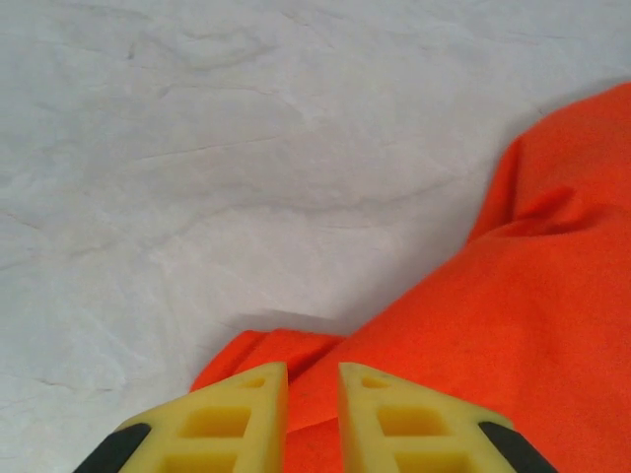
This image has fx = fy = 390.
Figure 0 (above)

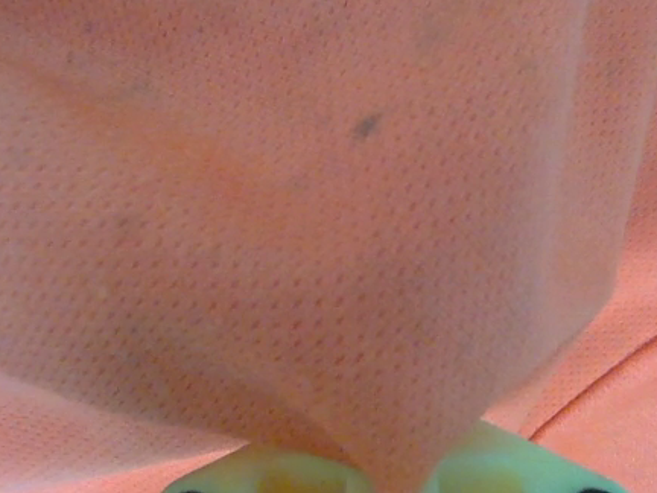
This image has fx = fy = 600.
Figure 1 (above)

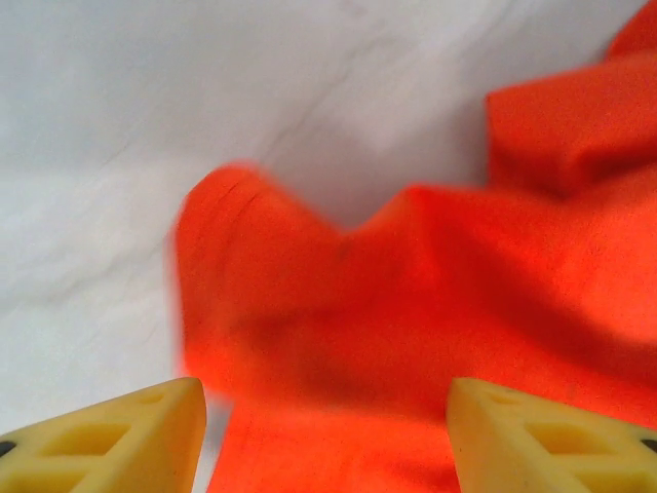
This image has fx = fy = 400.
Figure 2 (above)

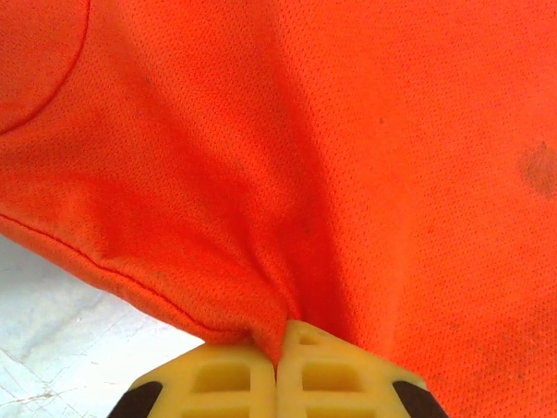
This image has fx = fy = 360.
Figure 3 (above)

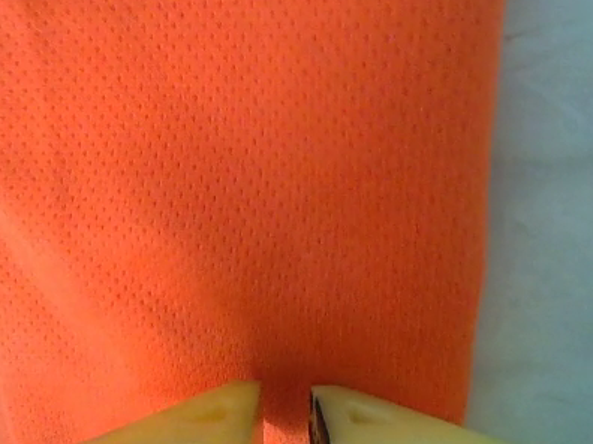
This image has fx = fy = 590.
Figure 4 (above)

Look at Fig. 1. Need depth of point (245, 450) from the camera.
about 75 mm
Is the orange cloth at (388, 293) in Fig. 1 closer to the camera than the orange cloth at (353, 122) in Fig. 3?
yes
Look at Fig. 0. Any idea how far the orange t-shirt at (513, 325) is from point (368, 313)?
about 80 mm
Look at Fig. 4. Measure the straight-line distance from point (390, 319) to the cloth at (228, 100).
about 39 mm
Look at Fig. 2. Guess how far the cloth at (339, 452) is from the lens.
about 175 mm
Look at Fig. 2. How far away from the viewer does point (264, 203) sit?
about 149 mm
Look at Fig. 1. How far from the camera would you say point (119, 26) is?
about 85 mm
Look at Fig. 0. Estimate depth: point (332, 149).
about 258 mm
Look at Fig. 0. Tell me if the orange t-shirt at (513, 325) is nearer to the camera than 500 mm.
yes
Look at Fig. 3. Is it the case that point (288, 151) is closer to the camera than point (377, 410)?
no
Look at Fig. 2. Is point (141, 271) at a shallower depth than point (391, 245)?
no
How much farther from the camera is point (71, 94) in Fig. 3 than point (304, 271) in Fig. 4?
29 mm
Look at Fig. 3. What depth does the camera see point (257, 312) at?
about 76 mm
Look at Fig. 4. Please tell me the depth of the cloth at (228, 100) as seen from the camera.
about 81 mm
